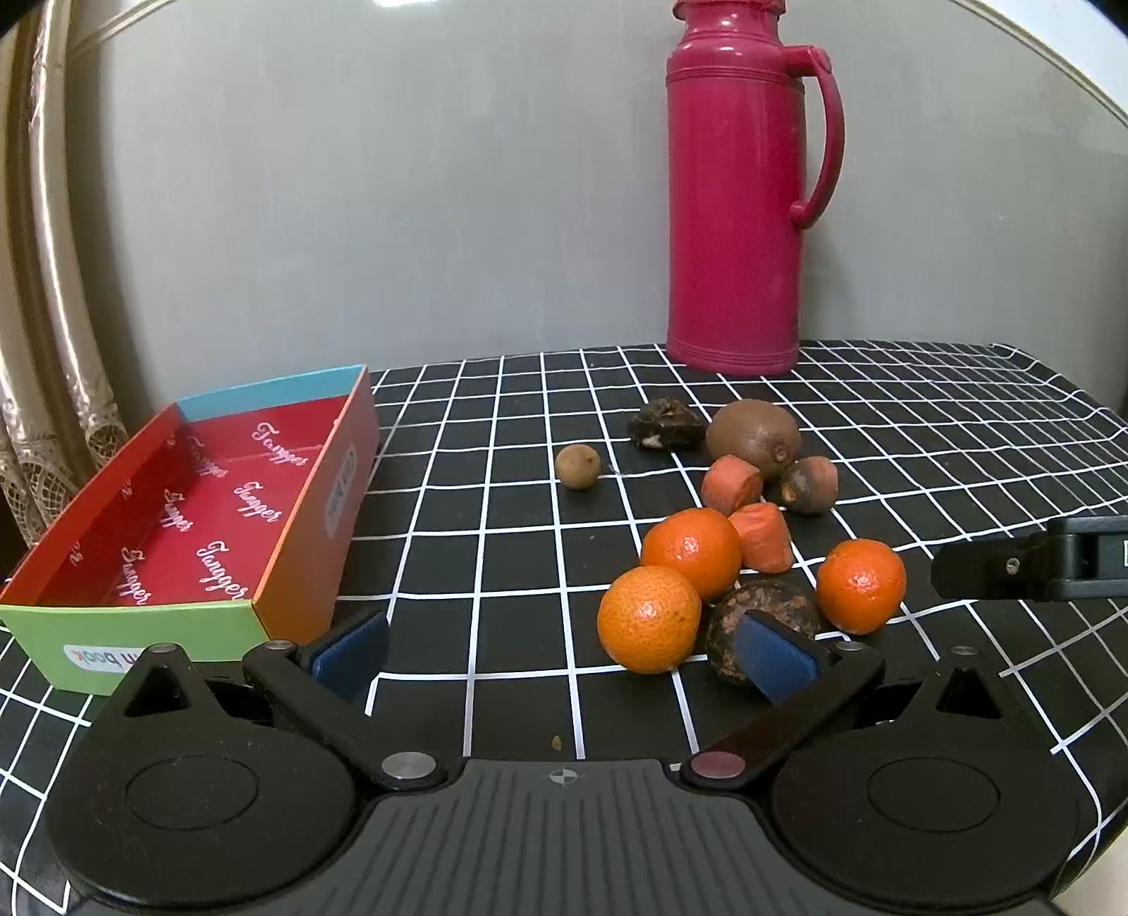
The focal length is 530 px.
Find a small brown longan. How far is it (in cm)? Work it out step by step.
Pixel: (579, 467)
Opposite edges: (554, 467), (603, 467)
Span in pixels = 603 - 554 = 49 px
Physical span: about 2.8 cm
Depth = focal length * physical span / span in pixels = 530 * 2.8 / 49 = 30.3 cm
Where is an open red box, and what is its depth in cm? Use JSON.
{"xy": [205, 522], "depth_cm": 28.3}
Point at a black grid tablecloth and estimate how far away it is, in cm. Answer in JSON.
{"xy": [494, 564], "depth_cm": 25.2}
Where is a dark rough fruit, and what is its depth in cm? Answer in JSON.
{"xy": [770, 597], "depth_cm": 18.3}
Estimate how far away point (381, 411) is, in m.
0.422
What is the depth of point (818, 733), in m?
0.068
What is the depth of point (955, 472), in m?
0.299
